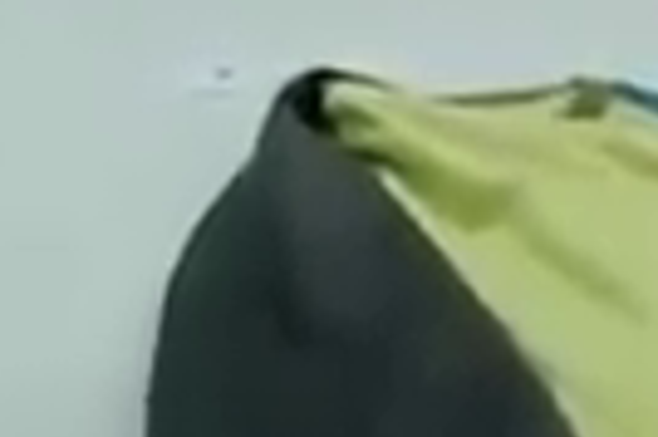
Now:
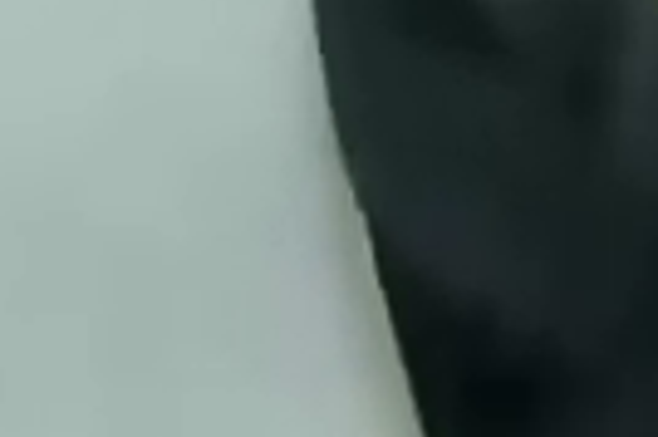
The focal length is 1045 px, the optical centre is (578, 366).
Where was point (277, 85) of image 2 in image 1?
[125, 343]
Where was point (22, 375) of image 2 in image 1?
out of view
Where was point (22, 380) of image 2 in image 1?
out of view
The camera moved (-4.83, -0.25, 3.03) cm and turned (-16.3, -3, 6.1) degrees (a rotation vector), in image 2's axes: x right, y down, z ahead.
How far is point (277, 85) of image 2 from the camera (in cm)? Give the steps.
In image 1: (125, 343)
Lens distortion: too large to triangulate
Depth ≈ 27.0 cm
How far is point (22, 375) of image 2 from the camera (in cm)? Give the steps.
In image 1: out of view, so can't triangulate
Depth ≈ 20.4 cm
